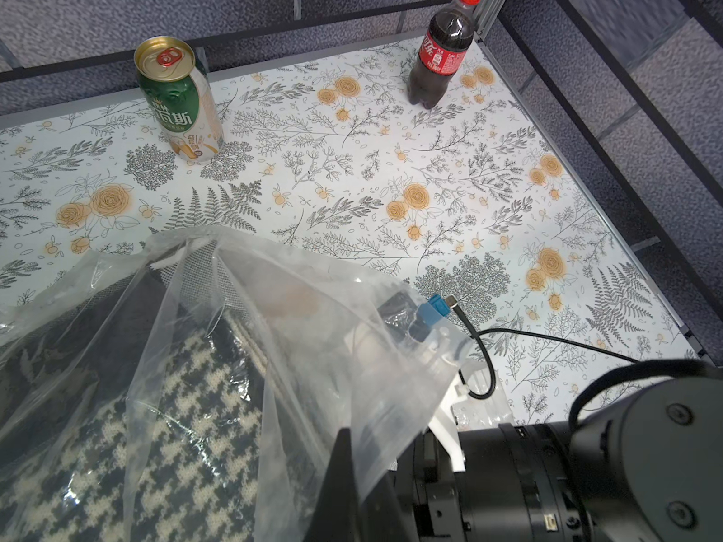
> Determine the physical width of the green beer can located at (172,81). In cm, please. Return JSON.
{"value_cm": 6.2}
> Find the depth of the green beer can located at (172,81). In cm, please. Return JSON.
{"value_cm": 28.8}
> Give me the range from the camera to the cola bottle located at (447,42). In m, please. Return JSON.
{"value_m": 0.400}
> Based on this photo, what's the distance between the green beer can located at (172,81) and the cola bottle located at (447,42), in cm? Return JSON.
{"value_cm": 33.6}
